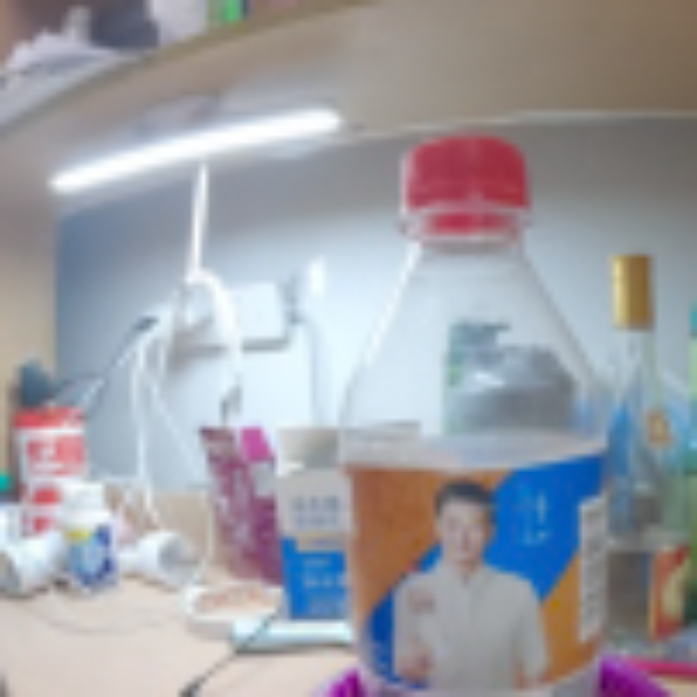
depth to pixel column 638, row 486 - 36.3 centimeters
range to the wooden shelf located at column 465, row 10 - 37.3 centimeters
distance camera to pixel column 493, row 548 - 9.0 centimeters
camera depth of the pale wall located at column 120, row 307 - 88.7 centimeters
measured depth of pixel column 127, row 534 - 67.9 centimeters
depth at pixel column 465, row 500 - 9.1 centimeters
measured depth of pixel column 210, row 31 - 41.1 centimeters
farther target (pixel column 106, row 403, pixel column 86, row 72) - pixel column 106, row 403
